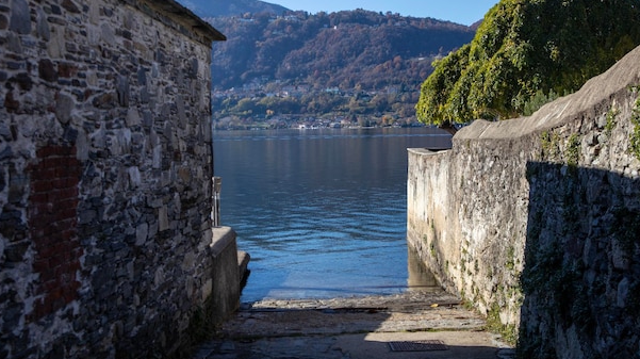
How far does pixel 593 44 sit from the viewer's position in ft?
55.2

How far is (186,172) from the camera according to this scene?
8383 millimetres

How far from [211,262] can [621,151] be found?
638cm

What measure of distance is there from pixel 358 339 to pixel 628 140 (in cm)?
514

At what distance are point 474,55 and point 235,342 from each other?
13.1m

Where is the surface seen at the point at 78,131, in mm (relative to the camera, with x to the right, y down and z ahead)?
(-2031, -402, 5252)

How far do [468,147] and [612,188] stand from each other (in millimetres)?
6363

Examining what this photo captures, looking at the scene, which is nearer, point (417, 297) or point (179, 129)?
point (179, 129)

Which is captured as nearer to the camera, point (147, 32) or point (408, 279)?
point (147, 32)

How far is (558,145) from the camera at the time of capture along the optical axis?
21.4 feet

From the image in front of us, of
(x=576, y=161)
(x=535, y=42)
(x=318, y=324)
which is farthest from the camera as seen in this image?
(x=535, y=42)

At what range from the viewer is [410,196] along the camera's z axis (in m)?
20.8

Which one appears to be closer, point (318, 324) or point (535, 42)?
point (318, 324)

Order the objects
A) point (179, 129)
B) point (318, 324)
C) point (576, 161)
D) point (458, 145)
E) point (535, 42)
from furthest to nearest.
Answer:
1. point (535, 42)
2. point (458, 145)
3. point (318, 324)
4. point (179, 129)
5. point (576, 161)

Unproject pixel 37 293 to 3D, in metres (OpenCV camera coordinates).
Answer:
(-2.10, 0.85, 4.65)

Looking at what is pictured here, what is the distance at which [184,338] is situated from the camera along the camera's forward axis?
7.98 meters

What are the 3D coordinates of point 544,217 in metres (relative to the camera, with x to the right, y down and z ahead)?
(2.44, 0.42, 6.82)

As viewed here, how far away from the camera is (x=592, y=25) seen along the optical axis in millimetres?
17009

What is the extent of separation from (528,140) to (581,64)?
10.0 m

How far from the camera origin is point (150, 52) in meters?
6.92

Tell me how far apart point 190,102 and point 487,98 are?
36.3 feet

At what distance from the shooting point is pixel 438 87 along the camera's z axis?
22716mm

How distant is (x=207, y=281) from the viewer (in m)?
9.36
